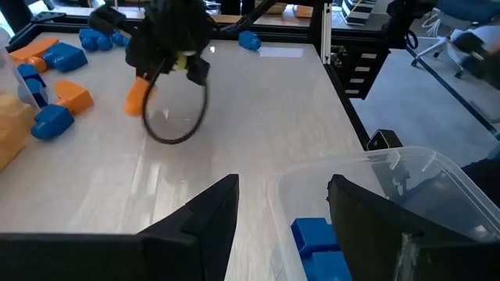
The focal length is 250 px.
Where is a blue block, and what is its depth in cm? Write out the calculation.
Pixel: (55, 120)
Opposite edges: (41, 111), (60, 133)
Size in pixels = √((60 − 41)² + (133 − 111)²) = 29 px
Real size ≈ 4.4 cm
Distance from the camera = focal length × real size ÷ size in pixels = 250 × 4.4 ÷ 29 = 37.9 cm
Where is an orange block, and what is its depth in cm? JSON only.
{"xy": [35, 49], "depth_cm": 53.1}
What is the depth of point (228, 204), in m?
0.085
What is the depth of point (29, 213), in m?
0.325
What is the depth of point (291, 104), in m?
0.518
